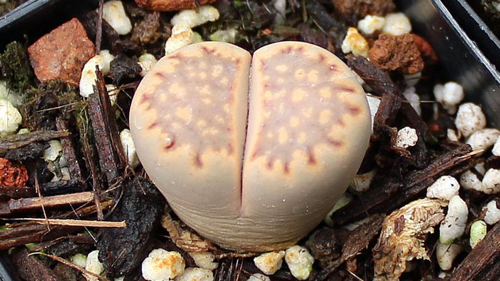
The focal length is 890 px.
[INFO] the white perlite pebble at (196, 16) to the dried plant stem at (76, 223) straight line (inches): 1
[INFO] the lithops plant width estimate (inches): 1
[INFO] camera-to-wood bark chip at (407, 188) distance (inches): 4
